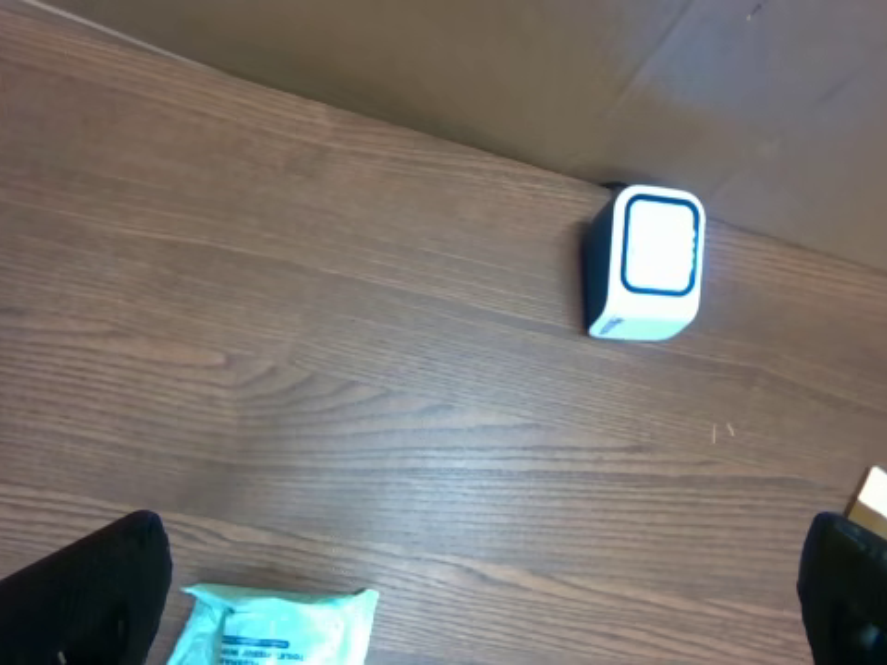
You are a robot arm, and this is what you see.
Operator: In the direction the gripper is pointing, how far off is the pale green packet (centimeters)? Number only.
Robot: 20.4
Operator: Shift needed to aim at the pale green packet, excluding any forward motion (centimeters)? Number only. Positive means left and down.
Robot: (+15.1, +28.3)
